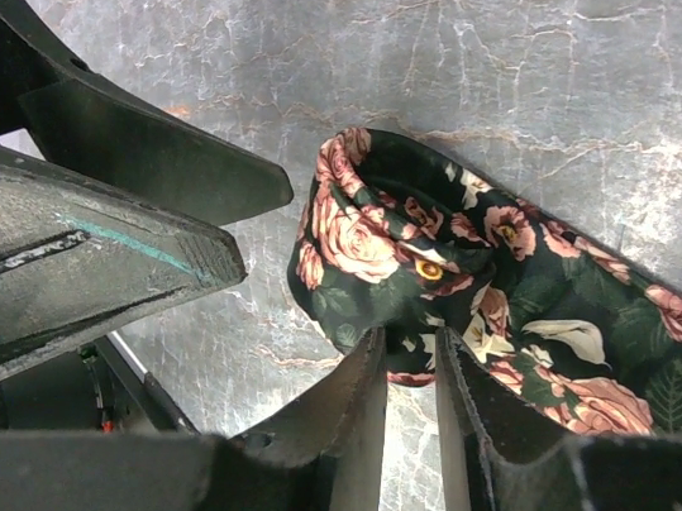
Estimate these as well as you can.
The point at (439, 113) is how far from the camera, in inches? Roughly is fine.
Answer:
7 in.
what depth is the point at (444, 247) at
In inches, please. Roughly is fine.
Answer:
5 in.
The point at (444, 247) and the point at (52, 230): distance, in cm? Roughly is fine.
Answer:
9 cm.
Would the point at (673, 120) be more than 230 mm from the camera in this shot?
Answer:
No.
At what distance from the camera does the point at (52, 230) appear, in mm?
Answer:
135 mm.
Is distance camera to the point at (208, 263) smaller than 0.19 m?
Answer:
Yes.
